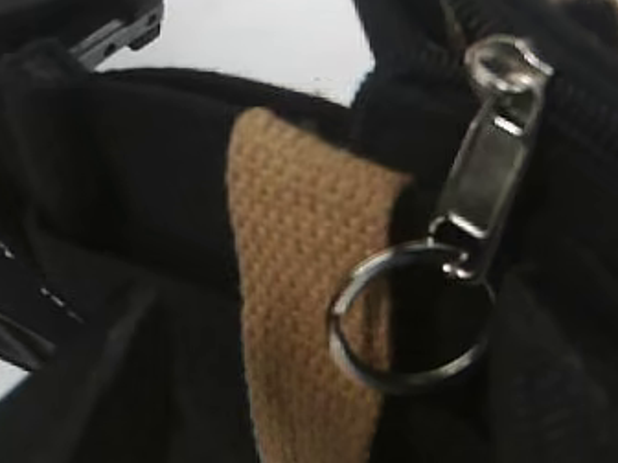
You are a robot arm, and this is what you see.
Input: Find the depth of the zipper @ (479, 177). Answer in millimeters.
Output: 103 millimetres
Input: Find the depth of the point at (273, 247). Answer in millimeters.
Output: 117 millimetres
Input: Find the depth of the point at (26, 443). Answer in millimeters.
Output: 82 millimetres
Input: Find the depth of the point at (159, 138). Answer in millimeters.
Output: 148 millimetres
Input: Find the depth of the point at (46, 201). Answer in millimeters.
Output: 164 millimetres
Input: Find the depth of the point at (4, 381). Answer in millimeters.
Output: 340 millimetres
